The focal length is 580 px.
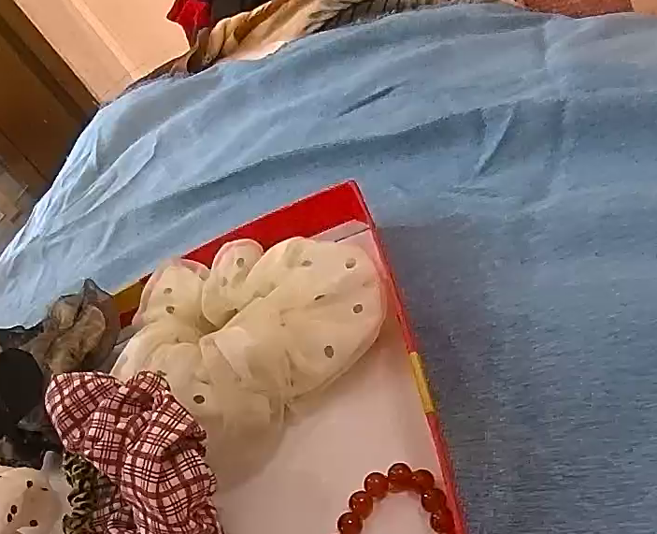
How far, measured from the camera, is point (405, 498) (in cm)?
16.6

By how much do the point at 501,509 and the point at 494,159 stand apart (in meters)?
0.188

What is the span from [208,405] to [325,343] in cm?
4.7

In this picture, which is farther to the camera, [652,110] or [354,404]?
[652,110]

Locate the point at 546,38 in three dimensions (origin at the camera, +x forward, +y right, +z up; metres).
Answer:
(0.396, 0.158, 0.185)

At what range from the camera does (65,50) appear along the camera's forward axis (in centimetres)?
102.4

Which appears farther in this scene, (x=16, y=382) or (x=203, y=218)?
(x=203, y=218)

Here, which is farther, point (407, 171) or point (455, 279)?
point (407, 171)

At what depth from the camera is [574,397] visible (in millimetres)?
171

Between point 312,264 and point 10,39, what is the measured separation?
40.85 inches

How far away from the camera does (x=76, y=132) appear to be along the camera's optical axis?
106.9 centimetres

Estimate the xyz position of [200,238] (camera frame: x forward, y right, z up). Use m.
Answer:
(0.368, -0.082, 0.021)

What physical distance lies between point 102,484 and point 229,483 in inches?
1.90

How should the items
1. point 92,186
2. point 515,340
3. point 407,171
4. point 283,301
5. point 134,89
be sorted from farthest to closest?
point 134,89 → point 92,186 → point 407,171 → point 283,301 → point 515,340

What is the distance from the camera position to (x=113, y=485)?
0.172m

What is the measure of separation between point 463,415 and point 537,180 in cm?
13.4

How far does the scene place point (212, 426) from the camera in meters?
0.195

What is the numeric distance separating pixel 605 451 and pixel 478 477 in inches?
1.64

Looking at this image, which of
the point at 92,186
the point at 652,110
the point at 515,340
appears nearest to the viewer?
the point at 515,340

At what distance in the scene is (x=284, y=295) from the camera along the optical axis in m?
0.223

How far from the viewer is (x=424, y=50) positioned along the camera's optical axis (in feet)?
1.411

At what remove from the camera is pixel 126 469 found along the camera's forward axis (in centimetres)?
15.6

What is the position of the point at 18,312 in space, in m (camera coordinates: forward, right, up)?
(0.457, -0.273, -0.024)
